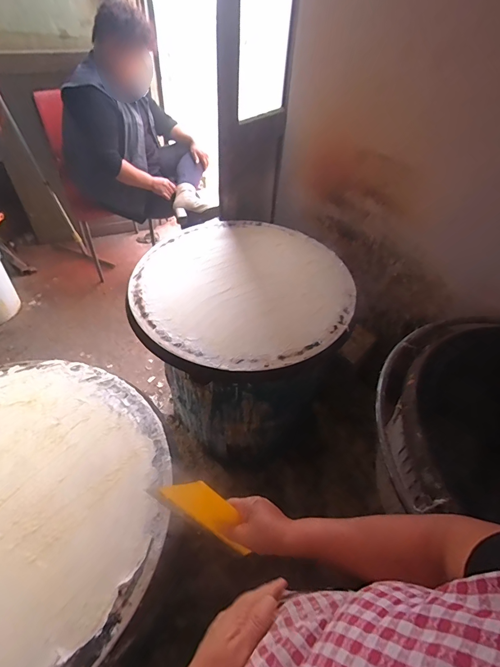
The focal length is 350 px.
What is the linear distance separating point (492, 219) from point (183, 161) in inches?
56.86

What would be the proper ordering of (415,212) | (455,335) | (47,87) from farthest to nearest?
(47,87) → (415,212) → (455,335)

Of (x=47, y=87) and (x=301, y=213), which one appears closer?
(x=301, y=213)

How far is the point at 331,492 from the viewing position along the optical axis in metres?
1.322

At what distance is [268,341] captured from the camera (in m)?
0.871

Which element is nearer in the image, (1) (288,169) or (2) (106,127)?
(1) (288,169)

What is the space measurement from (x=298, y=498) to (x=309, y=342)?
0.749 m

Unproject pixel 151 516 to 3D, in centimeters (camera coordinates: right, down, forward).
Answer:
(-17.0, 31.4, 60.5)

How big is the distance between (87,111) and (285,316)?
50.59 inches

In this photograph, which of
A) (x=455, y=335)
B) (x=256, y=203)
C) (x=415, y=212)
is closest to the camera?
(x=455, y=335)

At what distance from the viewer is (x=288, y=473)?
1.337m

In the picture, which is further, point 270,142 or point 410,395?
point 270,142

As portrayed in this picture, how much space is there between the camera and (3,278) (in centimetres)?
177.4

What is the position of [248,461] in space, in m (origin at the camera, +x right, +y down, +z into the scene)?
(-0.006, 0.483, 1.324)

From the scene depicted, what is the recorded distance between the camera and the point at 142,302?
0.932 m

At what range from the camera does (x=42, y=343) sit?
1773 mm

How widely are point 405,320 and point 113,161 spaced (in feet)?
4.780

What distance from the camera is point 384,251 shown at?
1258 mm

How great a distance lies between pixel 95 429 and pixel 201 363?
0.256m

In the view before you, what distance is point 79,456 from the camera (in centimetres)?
65.5

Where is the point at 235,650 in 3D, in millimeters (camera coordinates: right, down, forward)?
(-13, 287, 318)

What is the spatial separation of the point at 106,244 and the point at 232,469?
172.2 centimetres

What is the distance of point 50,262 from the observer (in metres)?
2.141
